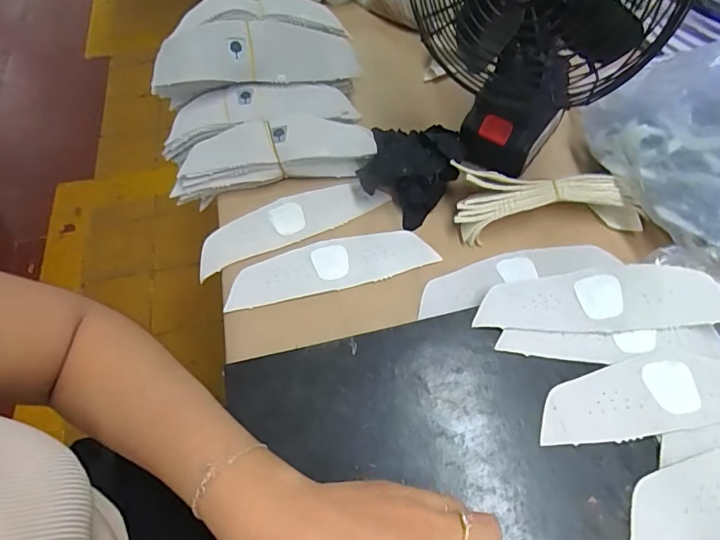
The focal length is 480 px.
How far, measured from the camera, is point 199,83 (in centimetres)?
50.4

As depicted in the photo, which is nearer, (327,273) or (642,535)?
(642,535)

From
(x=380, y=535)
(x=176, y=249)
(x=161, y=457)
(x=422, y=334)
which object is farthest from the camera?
(x=176, y=249)

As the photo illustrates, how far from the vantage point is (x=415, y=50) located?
1.988 feet

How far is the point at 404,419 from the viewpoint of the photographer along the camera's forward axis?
1.149 ft

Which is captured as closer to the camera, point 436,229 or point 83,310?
point 83,310

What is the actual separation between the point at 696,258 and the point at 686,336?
73mm

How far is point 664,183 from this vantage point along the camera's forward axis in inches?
17.77

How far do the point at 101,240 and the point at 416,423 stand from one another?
1435mm

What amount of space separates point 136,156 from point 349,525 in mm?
1636

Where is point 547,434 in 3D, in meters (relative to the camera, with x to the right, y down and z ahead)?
(0.134, 0.117, 0.340)

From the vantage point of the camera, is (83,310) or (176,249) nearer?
(83,310)

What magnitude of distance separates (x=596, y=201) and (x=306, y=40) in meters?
0.342

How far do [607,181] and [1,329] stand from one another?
1.563 feet

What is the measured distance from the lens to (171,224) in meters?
1.483

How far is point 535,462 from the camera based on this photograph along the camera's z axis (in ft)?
1.087

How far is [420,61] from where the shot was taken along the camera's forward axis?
1.962 feet

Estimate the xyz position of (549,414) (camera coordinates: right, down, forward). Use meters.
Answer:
(0.138, 0.105, 0.347)

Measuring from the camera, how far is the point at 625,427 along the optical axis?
0.337m

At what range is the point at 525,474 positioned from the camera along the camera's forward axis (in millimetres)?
328

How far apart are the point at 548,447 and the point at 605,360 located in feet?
0.274

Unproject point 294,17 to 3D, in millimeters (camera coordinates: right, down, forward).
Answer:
(-72, -277, 524)

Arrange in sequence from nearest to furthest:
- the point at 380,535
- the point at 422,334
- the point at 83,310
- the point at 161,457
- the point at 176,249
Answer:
the point at 380,535, the point at 161,457, the point at 83,310, the point at 422,334, the point at 176,249
